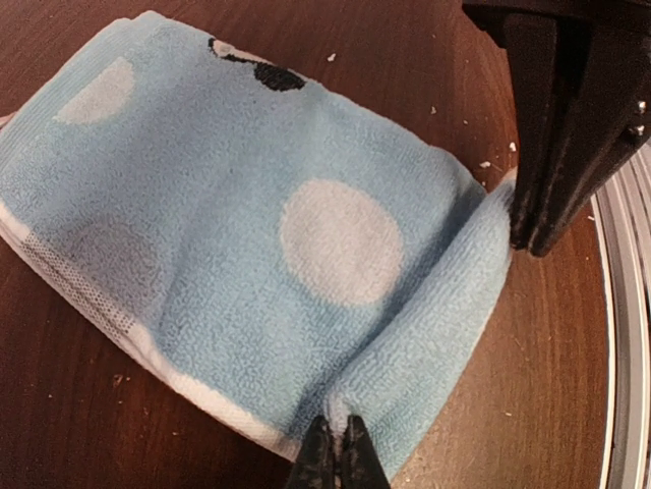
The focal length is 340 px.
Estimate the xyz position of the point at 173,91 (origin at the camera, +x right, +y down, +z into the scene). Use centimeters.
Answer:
(-6.8, -6.9, 12.2)

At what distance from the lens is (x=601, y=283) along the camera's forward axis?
0.494 feet

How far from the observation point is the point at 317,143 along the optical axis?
0.415ft

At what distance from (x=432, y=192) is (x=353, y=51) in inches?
4.28

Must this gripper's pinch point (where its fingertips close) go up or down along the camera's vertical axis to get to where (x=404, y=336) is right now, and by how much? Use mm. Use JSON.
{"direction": "up", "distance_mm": 29}

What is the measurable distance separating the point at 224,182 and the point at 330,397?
77 millimetres

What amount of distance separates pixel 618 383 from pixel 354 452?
0.161 meters

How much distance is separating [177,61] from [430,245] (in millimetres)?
135

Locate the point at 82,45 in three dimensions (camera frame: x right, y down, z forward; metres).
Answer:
(-0.156, -0.130, 0.145)

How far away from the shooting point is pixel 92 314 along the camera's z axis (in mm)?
91

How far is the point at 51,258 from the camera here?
9.0 cm

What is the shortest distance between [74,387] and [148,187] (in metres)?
0.075

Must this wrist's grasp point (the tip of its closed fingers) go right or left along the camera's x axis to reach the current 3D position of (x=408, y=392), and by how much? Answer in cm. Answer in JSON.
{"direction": "right", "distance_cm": 2.1}

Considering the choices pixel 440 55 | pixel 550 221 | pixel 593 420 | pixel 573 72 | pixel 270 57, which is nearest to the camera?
pixel 573 72

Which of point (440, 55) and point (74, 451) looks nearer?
point (74, 451)

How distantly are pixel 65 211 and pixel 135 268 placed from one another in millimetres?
39

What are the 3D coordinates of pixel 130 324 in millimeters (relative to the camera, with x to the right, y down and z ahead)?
(-62, 21, 90)

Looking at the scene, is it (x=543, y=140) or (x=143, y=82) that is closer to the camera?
(x=543, y=140)

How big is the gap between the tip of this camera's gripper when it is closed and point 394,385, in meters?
0.022

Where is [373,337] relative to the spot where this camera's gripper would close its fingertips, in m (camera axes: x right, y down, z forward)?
(0.011, -0.027, 0.012)

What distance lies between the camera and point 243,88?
5.08 inches

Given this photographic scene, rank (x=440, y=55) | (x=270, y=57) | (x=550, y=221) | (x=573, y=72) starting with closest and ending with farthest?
1. (x=573, y=72)
2. (x=550, y=221)
3. (x=270, y=57)
4. (x=440, y=55)

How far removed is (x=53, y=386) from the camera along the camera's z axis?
0.282ft

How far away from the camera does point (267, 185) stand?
11.5 cm

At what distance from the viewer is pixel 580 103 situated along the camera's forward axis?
7.2 centimetres

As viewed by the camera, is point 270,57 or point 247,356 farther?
point 270,57

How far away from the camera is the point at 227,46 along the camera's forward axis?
13.6cm
